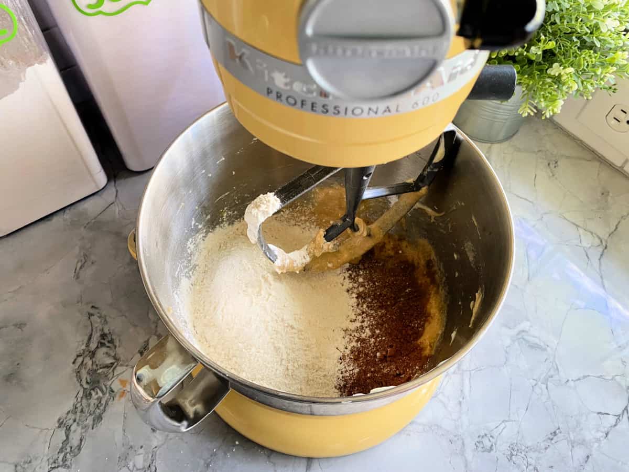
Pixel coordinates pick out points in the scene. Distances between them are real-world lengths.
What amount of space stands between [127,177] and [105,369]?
1.04 feet

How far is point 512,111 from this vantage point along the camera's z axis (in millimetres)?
739

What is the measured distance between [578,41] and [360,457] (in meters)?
0.55

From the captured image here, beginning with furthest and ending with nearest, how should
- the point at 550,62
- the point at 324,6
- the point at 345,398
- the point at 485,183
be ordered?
1. the point at 550,62
2. the point at 485,183
3. the point at 345,398
4. the point at 324,6

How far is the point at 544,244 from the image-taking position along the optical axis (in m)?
0.72

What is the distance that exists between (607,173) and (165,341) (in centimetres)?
73

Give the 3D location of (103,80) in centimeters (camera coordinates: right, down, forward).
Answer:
(-27, -20, 61)

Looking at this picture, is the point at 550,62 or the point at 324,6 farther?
the point at 550,62

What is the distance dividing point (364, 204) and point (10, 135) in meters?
0.45

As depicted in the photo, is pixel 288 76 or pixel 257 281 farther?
pixel 257 281

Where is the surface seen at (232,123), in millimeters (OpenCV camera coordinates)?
(-92, -127, 553)

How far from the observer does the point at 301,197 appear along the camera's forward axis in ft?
2.22

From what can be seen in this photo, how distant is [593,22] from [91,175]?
69 centimetres

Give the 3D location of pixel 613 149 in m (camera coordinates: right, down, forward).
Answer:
(0.47, -0.14, 0.77)

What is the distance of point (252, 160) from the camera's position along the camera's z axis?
613mm

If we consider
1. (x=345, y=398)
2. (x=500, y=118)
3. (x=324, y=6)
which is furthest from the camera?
(x=500, y=118)

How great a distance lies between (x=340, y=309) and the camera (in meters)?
0.59

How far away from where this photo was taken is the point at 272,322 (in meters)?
0.57

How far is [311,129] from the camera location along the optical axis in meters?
0.26

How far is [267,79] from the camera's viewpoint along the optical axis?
0.80ft

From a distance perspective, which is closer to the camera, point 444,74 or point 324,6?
point 324,6

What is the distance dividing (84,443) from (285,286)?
289 millimetres

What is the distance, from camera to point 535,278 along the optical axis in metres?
0.69
